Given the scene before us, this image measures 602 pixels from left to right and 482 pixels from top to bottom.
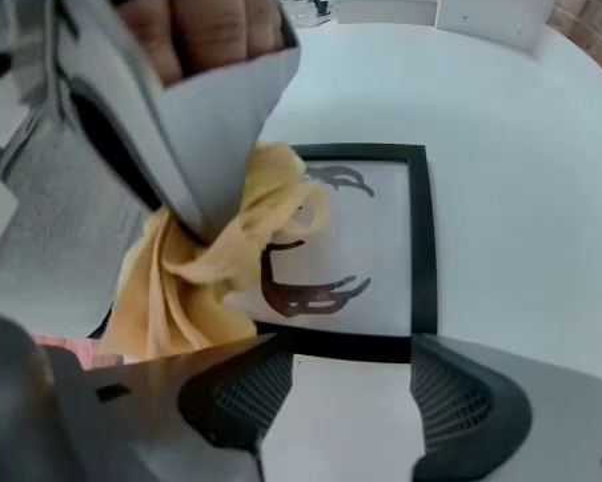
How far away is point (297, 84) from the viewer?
21.6 cm

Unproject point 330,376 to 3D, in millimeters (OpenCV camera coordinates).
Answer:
(14, 81, 108)

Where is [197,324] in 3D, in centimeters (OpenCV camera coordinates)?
(-4.7, 3.6, 8.6)

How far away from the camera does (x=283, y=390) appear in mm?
71

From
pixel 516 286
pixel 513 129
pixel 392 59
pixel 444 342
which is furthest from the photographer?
pixel 392 59

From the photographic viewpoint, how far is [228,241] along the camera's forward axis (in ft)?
0.320

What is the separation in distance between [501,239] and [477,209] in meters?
0.027

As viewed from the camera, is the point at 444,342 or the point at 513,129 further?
the point at 513,129

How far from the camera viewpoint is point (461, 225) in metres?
0.107

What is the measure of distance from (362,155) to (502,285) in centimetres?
13.8

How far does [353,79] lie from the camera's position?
7.57 inches

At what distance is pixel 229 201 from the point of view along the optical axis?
9.7 cm

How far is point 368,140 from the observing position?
6.00 inches

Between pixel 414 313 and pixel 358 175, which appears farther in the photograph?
pixel 358 175

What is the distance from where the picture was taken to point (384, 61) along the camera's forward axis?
0.194 meters

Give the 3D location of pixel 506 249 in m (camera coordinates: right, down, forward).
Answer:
(0.136, 0.007, 0.091)

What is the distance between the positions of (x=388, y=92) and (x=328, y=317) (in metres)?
0.223

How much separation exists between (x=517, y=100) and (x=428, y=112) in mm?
138

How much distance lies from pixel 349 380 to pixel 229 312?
77 mm

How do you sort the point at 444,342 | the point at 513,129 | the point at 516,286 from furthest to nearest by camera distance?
the point at 513,129 > the point at 516,286 > the point at 444,342

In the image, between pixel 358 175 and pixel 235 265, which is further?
pixel 358 175

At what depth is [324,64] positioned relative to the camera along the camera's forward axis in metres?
0.222

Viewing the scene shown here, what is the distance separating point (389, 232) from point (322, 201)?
0.052m
